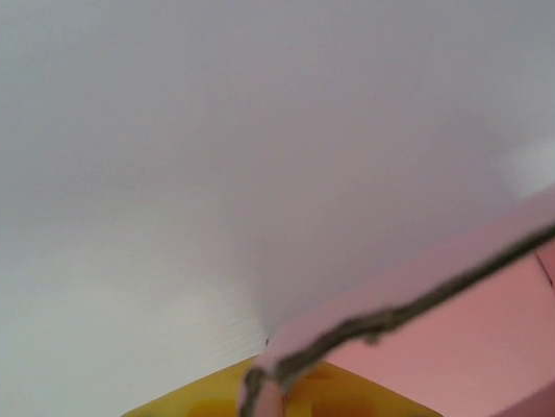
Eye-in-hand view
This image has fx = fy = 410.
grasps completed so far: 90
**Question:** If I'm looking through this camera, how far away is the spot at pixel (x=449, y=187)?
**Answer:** about 21.3 cm

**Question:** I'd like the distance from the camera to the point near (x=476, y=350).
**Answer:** about 20.2 cm

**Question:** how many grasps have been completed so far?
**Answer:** 90 grasps

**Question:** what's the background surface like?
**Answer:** it's a smooth, plain surface in pale grey and white.

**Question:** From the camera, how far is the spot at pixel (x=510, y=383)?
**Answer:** about 20.2 cm

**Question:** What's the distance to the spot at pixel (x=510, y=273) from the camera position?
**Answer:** about 20.7 cm

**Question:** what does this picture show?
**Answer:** a blurry close-up of a plain pale grey surface, with something pink that has a dark, rough edge at the lower right and a bit of yellow at the bottom.

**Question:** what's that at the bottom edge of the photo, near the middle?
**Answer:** it's something yellow, probably part of the gripper.

